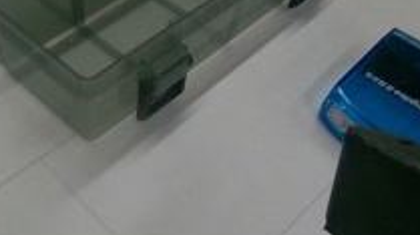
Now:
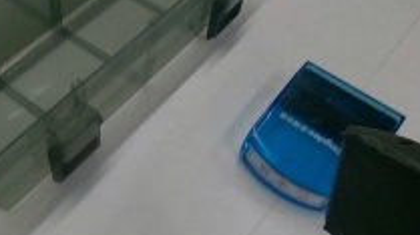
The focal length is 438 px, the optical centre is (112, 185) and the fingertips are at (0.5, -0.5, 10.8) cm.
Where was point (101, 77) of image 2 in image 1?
[186, 26]
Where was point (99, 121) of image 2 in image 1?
[189, 63]
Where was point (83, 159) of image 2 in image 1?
[167, 102]
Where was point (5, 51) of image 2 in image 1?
[92, 5]
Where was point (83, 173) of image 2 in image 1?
[164, 116]
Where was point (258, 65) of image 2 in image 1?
[339, 35]
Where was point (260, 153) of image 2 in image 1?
[344, 109]
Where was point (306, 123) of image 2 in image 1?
[393, 84]
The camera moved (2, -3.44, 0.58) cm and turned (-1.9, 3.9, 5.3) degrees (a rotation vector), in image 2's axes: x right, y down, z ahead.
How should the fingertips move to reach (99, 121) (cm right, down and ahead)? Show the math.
Match in image 1: (189, 63)
Lens distortion: small
Without the rotation = (189, 63) rotated by (1.9, -3.9, -5.3) degrees = (147, 43)
Shift in y = 43 − 121 = -78 px
Pixels from centre = 43 − 185 = -142 px
Depth = (focal length × move down − pixels from centre × move ahead) ÷ shift = (438 × (-3.44) − (-142) × 0.58) ÷ (-78) = (-1506.72 − (-82.36)) ÷ (-78) = -1424.36 ÷ (-78) = 18.3 cm
Right of the camera = (x − centre x) × depth ÷ focal length = (99 − 112) × 18.3 ÷ 438 = -0.5 cm
Down from the camera = (y − centre y) × depth ÷ focal length = (121 − 185) × 18.3 ÷ 438 = -2.7 cm
From the fingertips = (right, down, depth) − fingertips = (-0.5, -2.7, 18.3) − (0.5, -0.5, 10.8) = (-1.0, -2.2, 7.5) cm
Between the fingers? no
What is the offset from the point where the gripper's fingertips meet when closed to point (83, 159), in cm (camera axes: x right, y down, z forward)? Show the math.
Match in image 1: (167, 102)
Lens distortion: small
Without the rotation = (167, 102) rotated by (1.9, -3.9, -5.3) degrees = (129, 84)
Shift in y = 84 − 159 = -75 px
Pixels from centre = 84 − 185 = -101 px
Depth = (focal length × move down − pixels from centre × move ahead) ÷ shift = (438 × (-3.44) − (-101) × 0.58) ÷ (-75) = (-1506.72 − (-58.58)) ÷ (-75) = -1448.14 ÷ (-75) = 19.3 cm
Right of the camera = (x − centre x) × depth ÷ focal length = (83 − 112) × 19.3 ÷ 438 = -1.3 cm
Down from the camera = (y − centre y) × depth ÷ focal length = (159 − 185) × 19.3 ÷ 438 = -1.1 cm
From the fingertips = (right, down, depth) − fingertips = (-1.3, -1.1, 19.3) − (0.5, -0.5, 10.8) = (-1.8, -0.6, 8.5) cm
Between the fingers? no
